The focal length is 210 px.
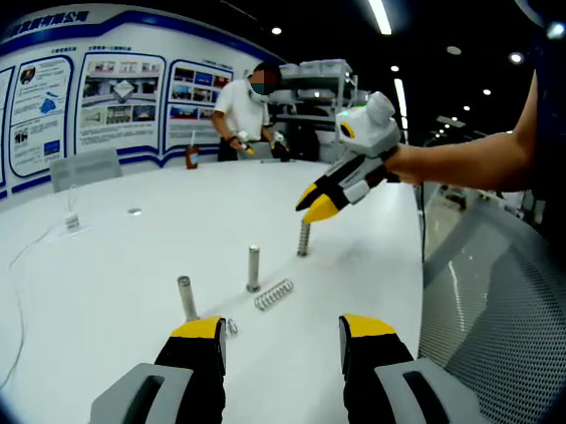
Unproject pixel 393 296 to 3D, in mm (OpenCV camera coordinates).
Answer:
(151, 113, 244)

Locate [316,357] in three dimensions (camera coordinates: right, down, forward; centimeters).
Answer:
(3.1, 13.1, 15.8)

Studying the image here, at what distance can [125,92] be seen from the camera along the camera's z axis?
1.373 m

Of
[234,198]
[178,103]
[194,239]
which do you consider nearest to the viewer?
[194,239]

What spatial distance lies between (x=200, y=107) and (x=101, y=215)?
224.1 cm

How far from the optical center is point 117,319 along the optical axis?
15.3 centimetres

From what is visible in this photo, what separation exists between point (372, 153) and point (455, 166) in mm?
133

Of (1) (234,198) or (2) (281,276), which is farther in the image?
(1) (234,198)

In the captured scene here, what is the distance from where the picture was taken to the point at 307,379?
13.6 centimetres

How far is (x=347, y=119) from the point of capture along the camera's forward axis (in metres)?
0.246

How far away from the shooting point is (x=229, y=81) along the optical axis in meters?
2.357

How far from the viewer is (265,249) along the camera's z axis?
34.1 centimetres

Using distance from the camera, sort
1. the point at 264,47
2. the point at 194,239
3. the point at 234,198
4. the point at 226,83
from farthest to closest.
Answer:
the point at 264,47 → the point at 226,83 → the point at 234,198 → the point at 194,239

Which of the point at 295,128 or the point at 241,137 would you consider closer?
the point at 241,137

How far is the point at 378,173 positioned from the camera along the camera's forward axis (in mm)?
252

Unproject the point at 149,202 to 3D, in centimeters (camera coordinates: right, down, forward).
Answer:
(-36.2, -2.7, 49.4)

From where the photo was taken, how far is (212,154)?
2562 millimetres

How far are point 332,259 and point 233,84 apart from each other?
59.37 inches

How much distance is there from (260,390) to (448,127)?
17.130ft

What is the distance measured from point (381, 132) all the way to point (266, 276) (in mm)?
238

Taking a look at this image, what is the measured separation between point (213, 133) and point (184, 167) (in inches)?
64.39

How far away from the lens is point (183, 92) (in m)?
1.907

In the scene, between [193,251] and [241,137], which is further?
[241,137]
